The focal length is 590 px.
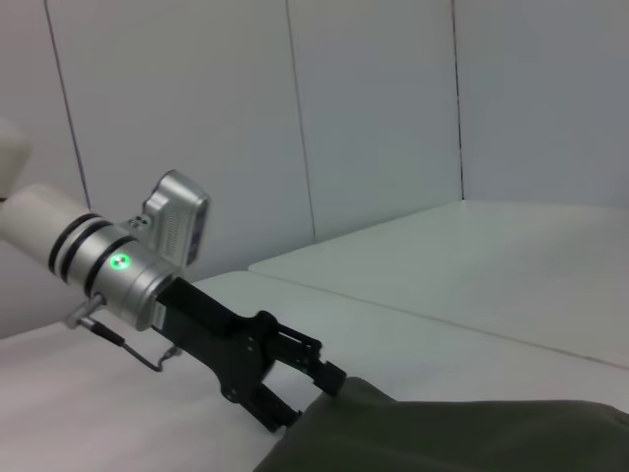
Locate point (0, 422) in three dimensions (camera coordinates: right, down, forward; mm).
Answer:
(-290, 168, 544)

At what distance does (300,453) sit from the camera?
42.3 centimetres

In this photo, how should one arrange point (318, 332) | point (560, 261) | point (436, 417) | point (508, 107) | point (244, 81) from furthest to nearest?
point (508, 107)
point (244, 81)
point (560, 261)
point (318, 332)
point (436, 417)

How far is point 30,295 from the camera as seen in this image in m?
0.858

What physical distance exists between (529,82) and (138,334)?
0.854m

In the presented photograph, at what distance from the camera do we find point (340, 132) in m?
1.136

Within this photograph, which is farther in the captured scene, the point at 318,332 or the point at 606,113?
the point at 606,113

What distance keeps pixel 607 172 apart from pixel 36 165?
3.087 ft

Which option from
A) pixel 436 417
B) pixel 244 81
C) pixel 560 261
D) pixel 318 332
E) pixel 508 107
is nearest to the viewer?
pixel 436 417

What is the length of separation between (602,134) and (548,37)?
200mm

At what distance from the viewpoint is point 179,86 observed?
0.938 m

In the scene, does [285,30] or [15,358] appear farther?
[285,30]

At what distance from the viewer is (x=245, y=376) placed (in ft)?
1.380

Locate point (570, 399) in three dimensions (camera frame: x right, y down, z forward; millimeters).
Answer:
(185, 120, 445)

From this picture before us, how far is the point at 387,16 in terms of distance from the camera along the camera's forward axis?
1158 millimetres

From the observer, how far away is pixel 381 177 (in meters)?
1.215

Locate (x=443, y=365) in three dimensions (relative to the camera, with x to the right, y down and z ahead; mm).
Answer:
(114, 118, 550)

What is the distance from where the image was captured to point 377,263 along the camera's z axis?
933 mm

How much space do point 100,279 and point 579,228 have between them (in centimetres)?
81.1

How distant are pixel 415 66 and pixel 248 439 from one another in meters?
0.939

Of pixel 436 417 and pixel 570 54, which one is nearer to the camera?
pixel 436 417

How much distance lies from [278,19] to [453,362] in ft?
2.317

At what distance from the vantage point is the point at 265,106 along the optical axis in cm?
103.5
